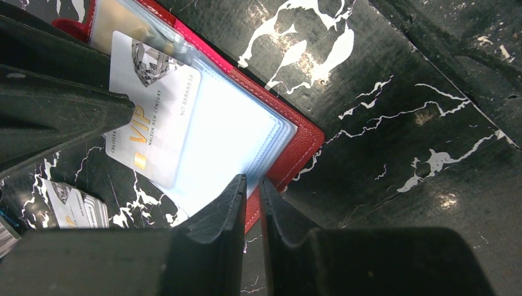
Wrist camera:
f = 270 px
Would you say the card holder near (305, 143) is left or right of the gripper? right
Say the depth of the card holder near (305, 143). Report lengths in cm. A rough figure will do. ~13 cm
